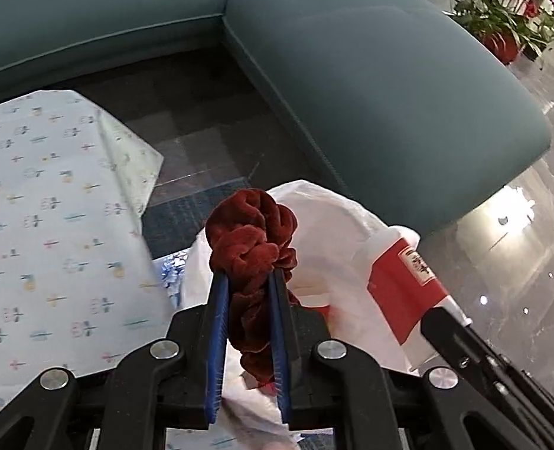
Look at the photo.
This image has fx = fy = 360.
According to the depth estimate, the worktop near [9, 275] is 30.0cm from the camera.
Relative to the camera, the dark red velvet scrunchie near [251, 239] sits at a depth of 12.6cm.
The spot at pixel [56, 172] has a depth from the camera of 37.0cm.
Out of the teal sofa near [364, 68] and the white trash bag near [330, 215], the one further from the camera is the teal sofa.
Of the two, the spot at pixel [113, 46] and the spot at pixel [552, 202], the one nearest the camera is the spot at pixel [113, 46].
